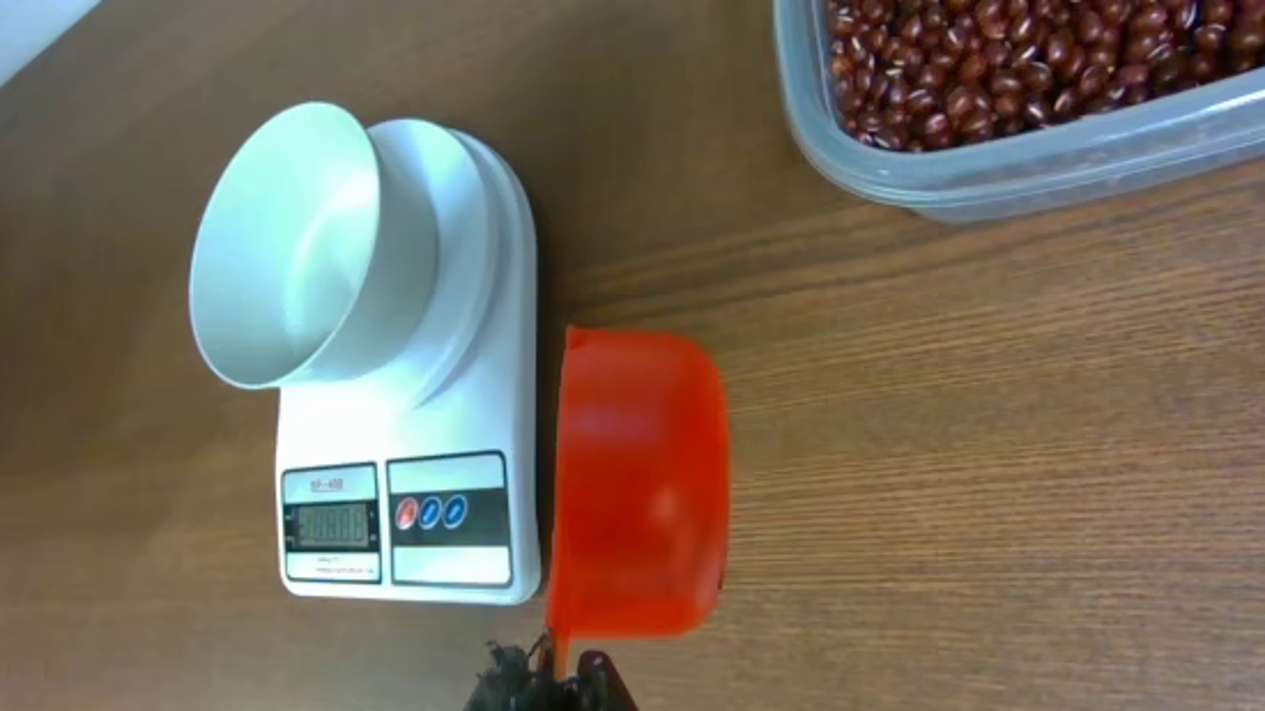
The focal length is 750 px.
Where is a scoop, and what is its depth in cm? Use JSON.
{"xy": [640, 555], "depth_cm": 11.2}
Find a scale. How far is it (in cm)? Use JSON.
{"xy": [403, 459], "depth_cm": 33.4}
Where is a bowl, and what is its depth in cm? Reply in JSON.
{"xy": [318, 231], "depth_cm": 35.9}
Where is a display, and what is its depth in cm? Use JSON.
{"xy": [332, 521], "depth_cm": 35.7}
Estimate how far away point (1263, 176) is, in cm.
20.5
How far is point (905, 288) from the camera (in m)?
0.251
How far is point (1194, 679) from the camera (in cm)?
19.6
